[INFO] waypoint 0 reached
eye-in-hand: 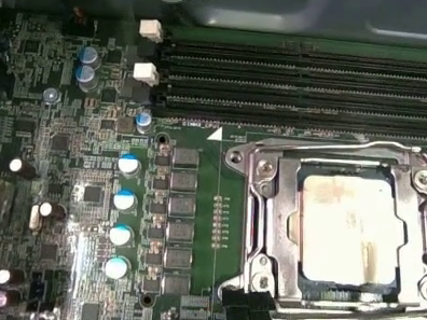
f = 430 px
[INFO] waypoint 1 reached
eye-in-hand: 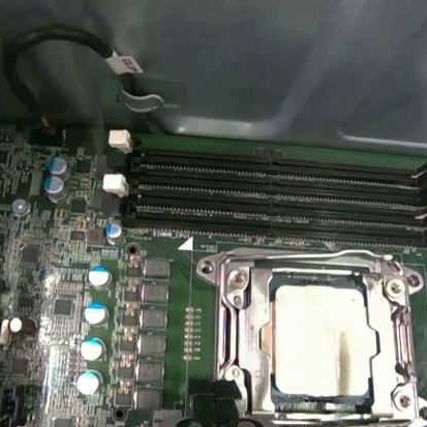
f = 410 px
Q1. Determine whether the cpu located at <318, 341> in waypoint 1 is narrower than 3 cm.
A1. no

